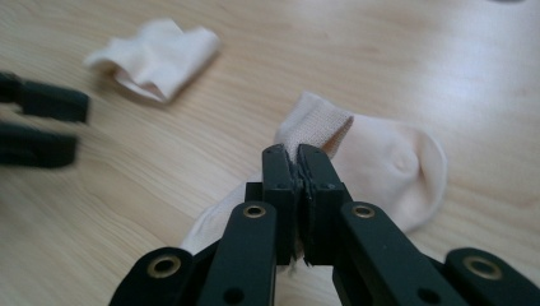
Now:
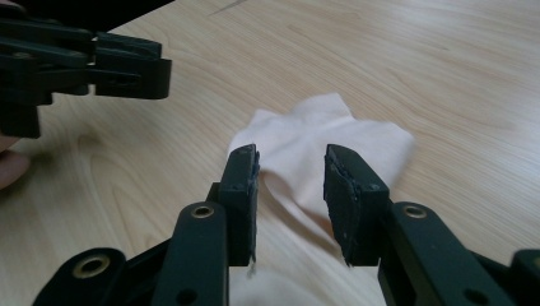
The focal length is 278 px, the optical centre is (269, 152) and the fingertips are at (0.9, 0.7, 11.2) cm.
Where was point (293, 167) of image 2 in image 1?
[129, 59]
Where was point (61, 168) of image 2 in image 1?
out of view
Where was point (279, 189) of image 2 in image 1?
[124, 77]
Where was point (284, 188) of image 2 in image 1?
[126, 74]
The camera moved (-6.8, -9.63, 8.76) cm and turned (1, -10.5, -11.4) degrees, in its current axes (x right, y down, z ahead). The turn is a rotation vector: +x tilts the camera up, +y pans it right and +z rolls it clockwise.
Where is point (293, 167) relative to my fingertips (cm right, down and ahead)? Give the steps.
In image 1: (129, 59)
Lens distortion: small
With the camera's turn undone = (129, 59) rotated by (-1, 10.5, 11.4) degrees = (207, 51)
Shift in y = 51 - 167 = -116 px
Pixels from centre = 51 - 152 = -101 px
Depth = (focal length × move down - pixels from centre × move ahead) / shift = (278 × (-9.63) - (-101) × 8.76) / (-116) = (-2677.14 - (-884.76)) / (-116) = -1792.38 / (-116) = 15.5 cm
Right of the camera = (x - centre x) × depth / focal length = (293 - 269) × 15.5 / 278 = 1.3 cm
Down from the camera = (y - centre y) × depth / focal length = (167 - 152) × 15.5 / 278 = 0.8 cm
Offset = (right, down, depth) - fingertips = (1.3, 0.8, 15.5) - (0.9, 0.7, 11.2) = (0.4, 0.1, 4.3) cm
Is that point where the fingertips would close? no
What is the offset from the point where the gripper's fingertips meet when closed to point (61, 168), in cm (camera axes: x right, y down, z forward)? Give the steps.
In image 1: out of view, so can't triangulate
Depth by eye ≈ 20.2 cm
Right of the camera ≈ -15.3 cm
Down from the camera ≈ 1.2 cm
Offset = (right, down, depth) - fingertips = (-15.3, 1.2, 20.2) - (0.9, 0.7, 11.2) = (-16.2, 0.5, 9.0) cm
Is that point where the fingertips would close? no
